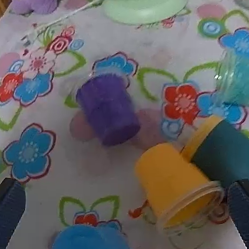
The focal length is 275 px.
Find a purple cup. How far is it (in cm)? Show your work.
Location: (108, 110)
Endpoints: (86, 120), (131, 97)
Span in the image = √((131 − 86)² + (120 − 97)²) = 51 px
Physical span ≈ 6.2 cm
Distance = focal length × physical span ÷ span in the image = 275 × 6.2 ÷ 51 = 33.4 cm
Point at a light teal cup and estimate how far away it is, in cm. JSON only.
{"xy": [248, 83], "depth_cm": 31.2}
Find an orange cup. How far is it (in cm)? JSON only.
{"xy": [170, 185], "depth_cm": 25.0}
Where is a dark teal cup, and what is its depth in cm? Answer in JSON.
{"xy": [239, 158], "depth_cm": 26.1}
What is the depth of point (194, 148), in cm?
28.3
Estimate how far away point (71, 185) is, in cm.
33.7
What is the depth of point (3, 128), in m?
0.41
